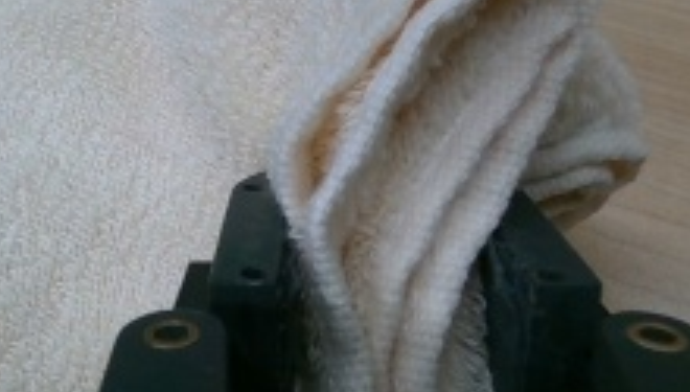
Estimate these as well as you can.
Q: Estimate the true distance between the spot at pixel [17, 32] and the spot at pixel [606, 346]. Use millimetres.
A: 96 millimeters
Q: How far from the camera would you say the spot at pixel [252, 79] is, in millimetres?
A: 90 millimeters
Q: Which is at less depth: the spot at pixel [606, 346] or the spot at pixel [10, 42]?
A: The spot at pixel [606, 346]
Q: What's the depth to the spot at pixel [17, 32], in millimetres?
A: 107 millimeters
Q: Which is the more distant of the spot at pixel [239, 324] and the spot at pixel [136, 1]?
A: The spot at pixel [136, 1]
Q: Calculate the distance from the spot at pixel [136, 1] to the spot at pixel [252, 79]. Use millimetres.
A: 25 millimeters
